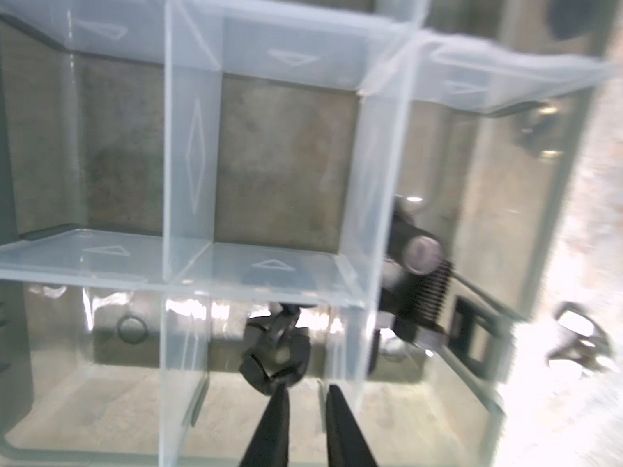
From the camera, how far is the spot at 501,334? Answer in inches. 4 in
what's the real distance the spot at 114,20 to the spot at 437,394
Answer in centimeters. 21 cm
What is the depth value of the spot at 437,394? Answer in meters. 0.15 m
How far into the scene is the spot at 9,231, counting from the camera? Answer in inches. 4 in
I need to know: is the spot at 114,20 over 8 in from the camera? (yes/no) no
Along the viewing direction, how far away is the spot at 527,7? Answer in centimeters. 13 cm
